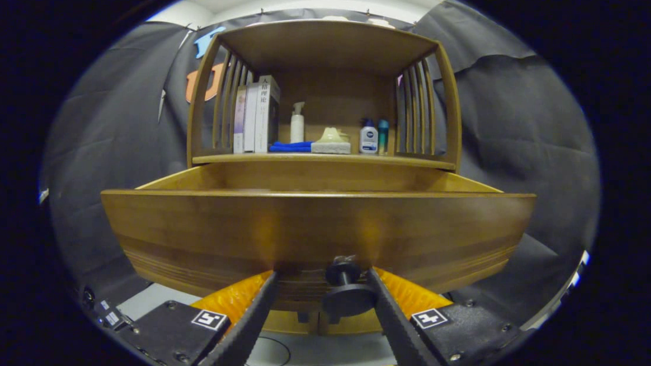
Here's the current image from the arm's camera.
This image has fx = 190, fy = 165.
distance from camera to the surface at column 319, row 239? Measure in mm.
about 127 millimeters
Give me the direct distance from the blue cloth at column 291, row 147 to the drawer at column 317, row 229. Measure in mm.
about 424 millimeters
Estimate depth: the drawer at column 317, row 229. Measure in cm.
about 12.5 centimeters
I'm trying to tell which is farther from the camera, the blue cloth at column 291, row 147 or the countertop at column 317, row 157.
the blue cloth
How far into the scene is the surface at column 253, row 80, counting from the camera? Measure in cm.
about 56.9 centimeters
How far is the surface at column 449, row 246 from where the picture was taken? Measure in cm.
about 13.9 centimeters
